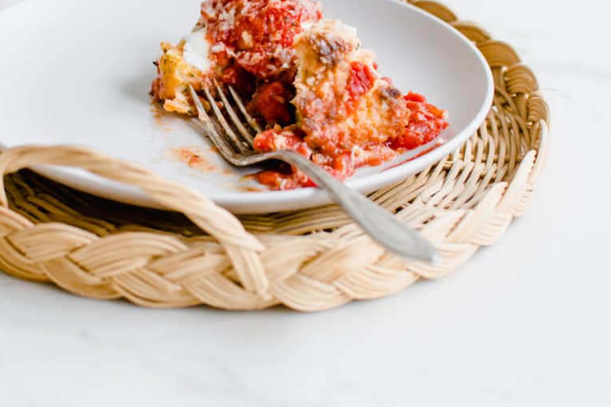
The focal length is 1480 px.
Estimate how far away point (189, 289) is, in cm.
60.2
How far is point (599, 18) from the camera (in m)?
0.93
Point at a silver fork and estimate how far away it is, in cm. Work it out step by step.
Location: (341, 193)
Opposite edges: (189, 92), (435, 259)
Size in the image = √((435 - 189)² + (259 - 92)²) = 297 px
True size ≈ 12.1 cm
Depth = focal length × true size / size in the image = 1480 × 12.1 / 297 = 60.3 cm
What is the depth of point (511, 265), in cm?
64.5
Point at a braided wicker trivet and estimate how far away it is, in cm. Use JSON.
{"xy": [216, 235], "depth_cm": 58.0}
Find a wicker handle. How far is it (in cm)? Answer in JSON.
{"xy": [133, 176], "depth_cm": 56.7}
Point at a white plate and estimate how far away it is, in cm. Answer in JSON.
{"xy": [113, 75], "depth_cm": 76.0}
